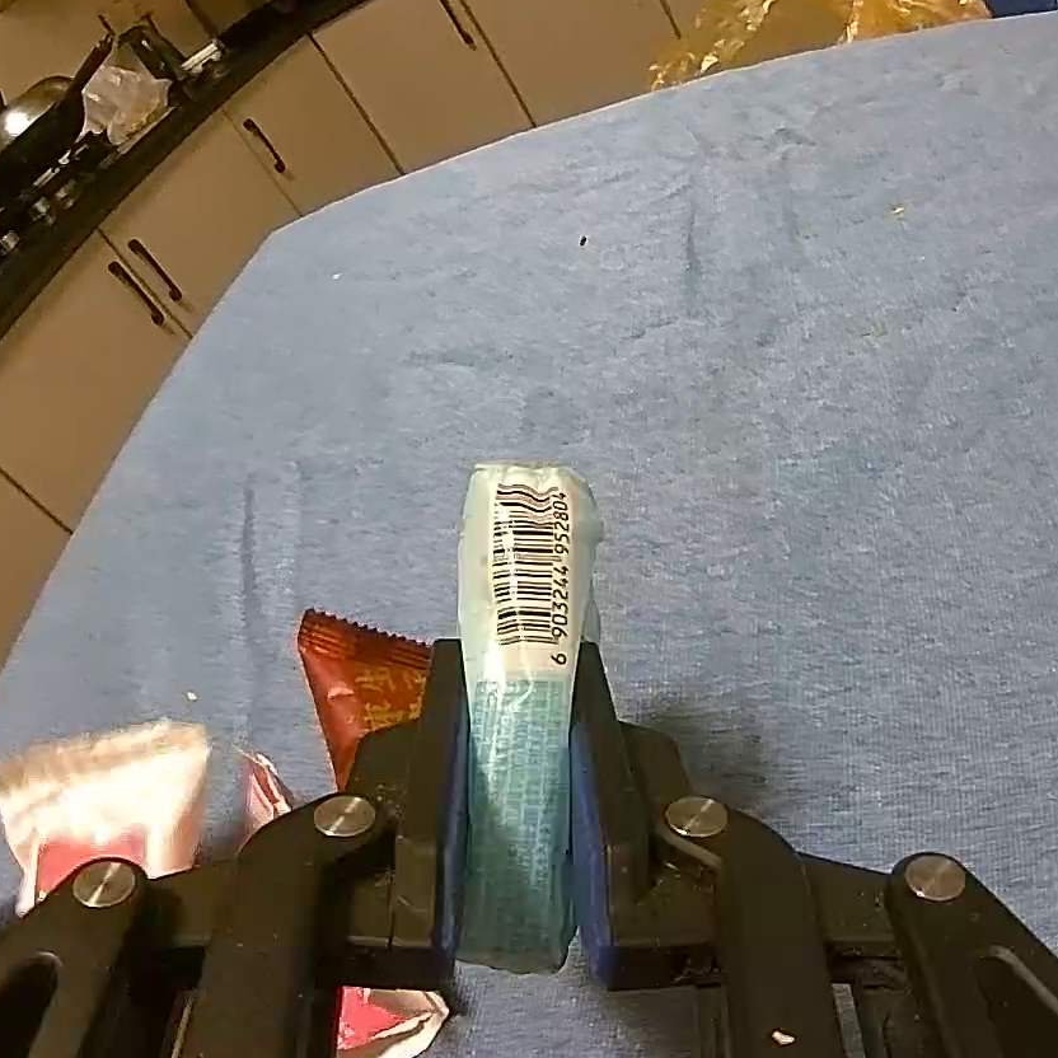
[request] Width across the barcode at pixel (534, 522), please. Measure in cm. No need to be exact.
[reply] 1 cm
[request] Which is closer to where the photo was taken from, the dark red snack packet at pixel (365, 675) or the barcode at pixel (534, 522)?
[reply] the barcode
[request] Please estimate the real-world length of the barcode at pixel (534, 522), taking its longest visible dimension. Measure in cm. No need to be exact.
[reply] 2 cm
